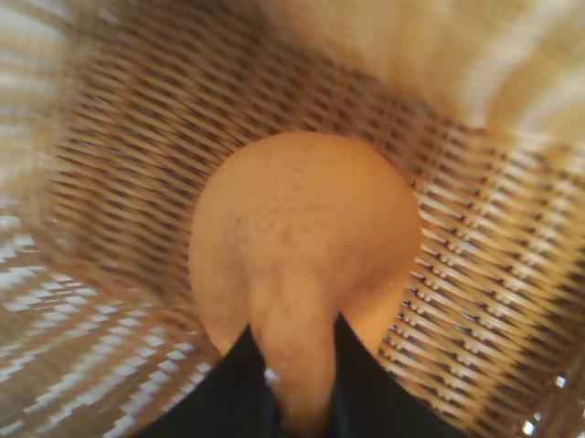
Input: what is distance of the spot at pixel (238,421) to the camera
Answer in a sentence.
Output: The z-distance from the camera to the spot at pixel (238,421) is 0.07 m.
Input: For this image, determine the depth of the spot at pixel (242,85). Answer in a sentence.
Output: Measured from the camera, the spot at pixel (242,85) is 0.16 m away.
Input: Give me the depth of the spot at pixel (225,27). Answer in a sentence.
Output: The spot at pixel (225,27) lies at roughly 0.16 m from the camera.
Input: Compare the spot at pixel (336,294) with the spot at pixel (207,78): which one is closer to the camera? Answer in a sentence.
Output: Between the spot at pixel (336,294) and the spot at pixel (207,78), the one that comes first in depth is the spot at pixel (336,294).
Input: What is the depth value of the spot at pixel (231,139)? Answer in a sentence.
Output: The z-distance from the camera to the spot at pixel (231,139) is 0.16 m.
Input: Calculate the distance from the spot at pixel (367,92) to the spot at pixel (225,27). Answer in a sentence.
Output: As the crow flies, the spot at pixel (367,92) to the spot at pixel (225,27) is 0.05 m.
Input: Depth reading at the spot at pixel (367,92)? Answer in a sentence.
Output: From the viewpoint of this photo, the spot at pixel (367,92) is 0.15 m away.
